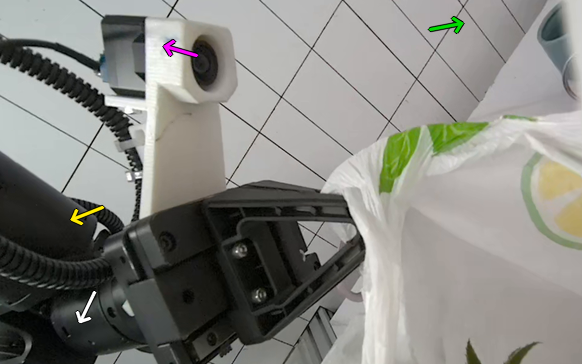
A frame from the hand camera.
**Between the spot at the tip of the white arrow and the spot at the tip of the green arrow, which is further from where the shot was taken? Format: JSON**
{"answer": "spot at the tip of the green arrow"}

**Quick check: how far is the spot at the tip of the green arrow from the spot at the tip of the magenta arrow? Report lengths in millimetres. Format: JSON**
{"answer_mm": 644}

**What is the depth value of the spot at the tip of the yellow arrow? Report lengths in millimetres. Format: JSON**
{"answer_mm": 237}

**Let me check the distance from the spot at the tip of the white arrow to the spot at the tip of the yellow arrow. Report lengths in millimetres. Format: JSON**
{"answer_mm": 65}

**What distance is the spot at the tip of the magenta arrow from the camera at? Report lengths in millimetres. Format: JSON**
{"answer_mm": 193}

